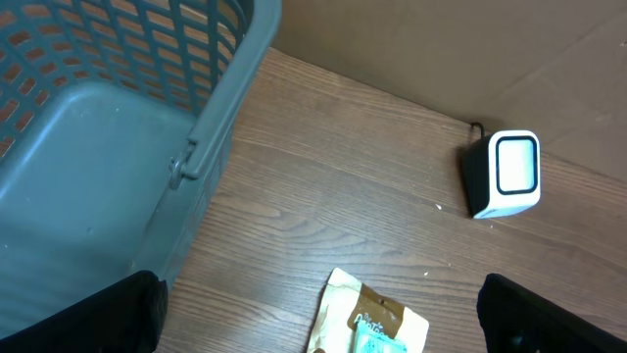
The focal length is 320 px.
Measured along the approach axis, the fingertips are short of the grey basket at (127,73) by thirty-three centimetres.
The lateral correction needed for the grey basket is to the left.
